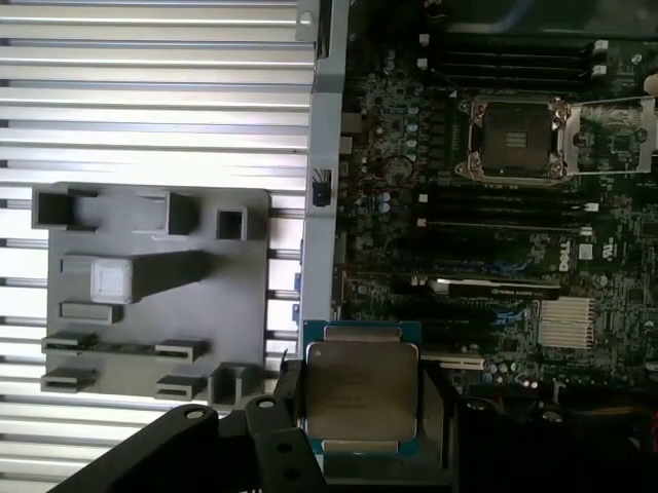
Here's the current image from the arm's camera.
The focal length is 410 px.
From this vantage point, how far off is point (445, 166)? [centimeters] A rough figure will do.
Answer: Its depth is about 36 cm.
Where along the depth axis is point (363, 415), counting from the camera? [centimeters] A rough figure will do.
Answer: Roughly 16 cm from the viewpoint.
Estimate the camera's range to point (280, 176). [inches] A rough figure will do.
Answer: It's roughly 15 in from the lens.
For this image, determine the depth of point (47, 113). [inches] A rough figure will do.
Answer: 16 in or so.
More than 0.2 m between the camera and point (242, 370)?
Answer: Yep
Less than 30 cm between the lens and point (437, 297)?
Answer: Nope
